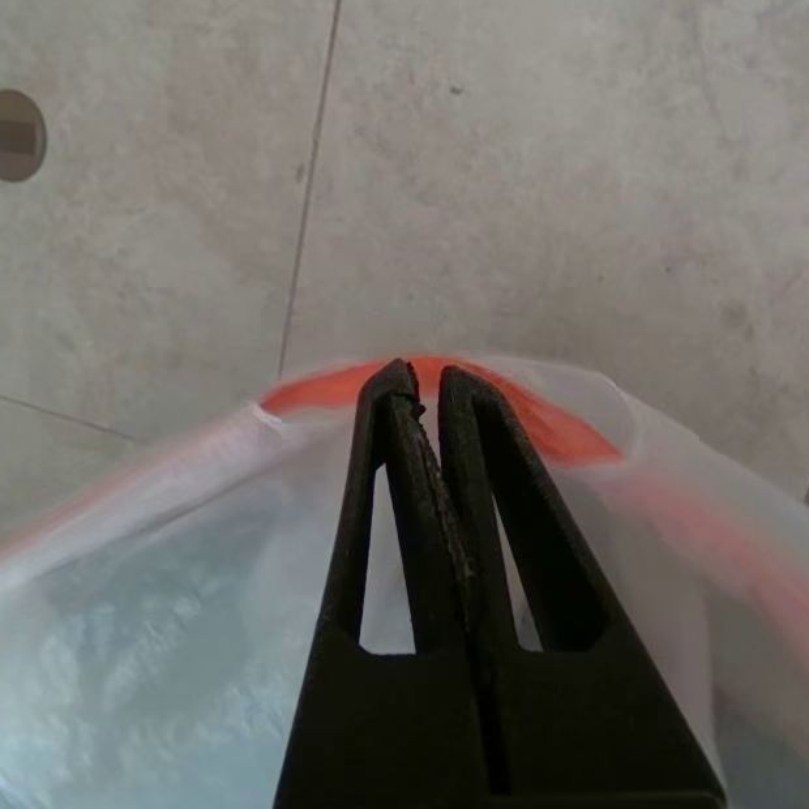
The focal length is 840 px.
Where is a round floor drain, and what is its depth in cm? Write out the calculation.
Pixel: (8, 118)
Edge pixels: (10, 90), (10, 182)
Apparent size = 182 − 90 = 92 px
Actual size ≈ 6.0 cm
Depth = focal length × actual size / apparent size = 840 × 6.0 / 92 = 54.8 cm
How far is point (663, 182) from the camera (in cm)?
43.0
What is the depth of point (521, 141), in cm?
45.2
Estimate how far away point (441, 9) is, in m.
0.454
